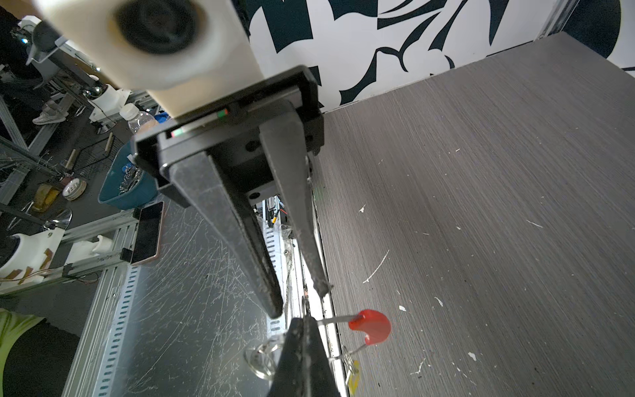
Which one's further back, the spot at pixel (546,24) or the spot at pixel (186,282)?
My answer is the spot at pixel (546,24).
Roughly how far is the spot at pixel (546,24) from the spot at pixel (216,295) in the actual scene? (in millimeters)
It's about 1075mm.
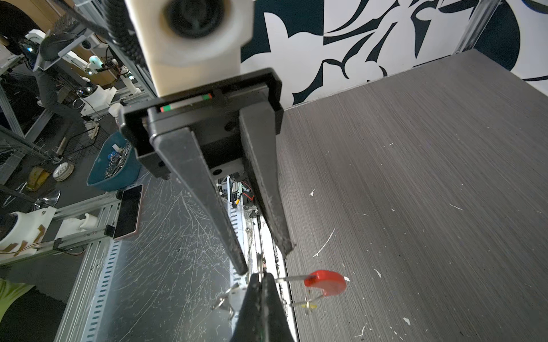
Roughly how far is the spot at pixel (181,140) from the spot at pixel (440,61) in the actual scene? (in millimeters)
It's about 862mm.
